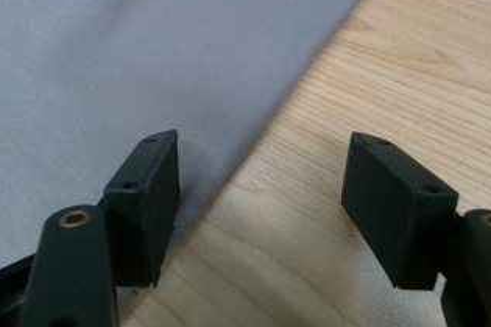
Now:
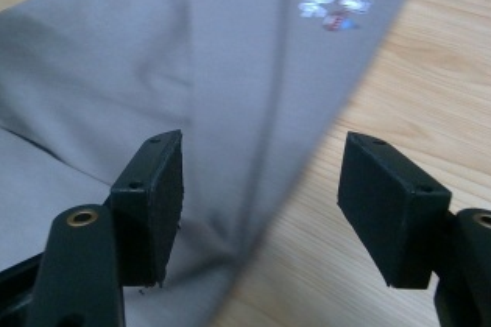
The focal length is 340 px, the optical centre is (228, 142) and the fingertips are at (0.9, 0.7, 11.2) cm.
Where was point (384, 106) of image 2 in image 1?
[404, 31]
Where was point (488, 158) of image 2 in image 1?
out of view
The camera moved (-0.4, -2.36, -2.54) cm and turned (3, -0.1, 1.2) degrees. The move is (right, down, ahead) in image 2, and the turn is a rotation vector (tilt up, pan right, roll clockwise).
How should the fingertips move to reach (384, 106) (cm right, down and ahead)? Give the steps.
Same point in image 1: (404, 31)
Lens distortion: small
Without the rotation = (404, 31) rotated by (-3, 0.1, -1.2) degrees = (400, 47)
Parallax in y = 47 - 106 = -59 px
Pixels from centre = 47 - 142 = -95 px
Depth = (focal length × move down - pixels from centre × move ahead) / parallax = (340 × (-2.36) - (-95) × (-2.54)) / (-59) = (-802.4 - 241.3) / (-59) = -1043.7 / (-59) = 17.7 cm
Right of the camera = (x - centre x) × depth / focal length = (384 - 228) × 17.7 / 340 = 8.1 cm
Down from the camera = (y - centre y) × depth / focal length = (106 - 142) × 17.7 / 340 = -1.9 cm
From the fingertips = (right, down, depth) - fingertips = (8.1, -1.9, 17.7) - (0.9, 0.7, 11.2) = (7.2, -2.6, 6.5) cm
Would closing now pinch that exact spot? no
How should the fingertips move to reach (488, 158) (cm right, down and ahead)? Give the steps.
Same point in image 1: out of view, so can't triangulate
Depth by eye ≈ 15.7 cm
Right of the camera = (x - centre x) × depth / focal length = (488 - 228) × 15.7 / 340 = 12.0 cm
Down from the camera = (y - centre y) × depth / focal length = (158 - 142) × 15.7 / 340 = 0.7 cm
From the fingertips = (right, down, depth) - fingertips = (12.0, 0.7, 15.7) - (0.9, 0.7, 11.2) = (11.1, 0.0, 4.5) cm
Would closing now pinch that exact spot? no
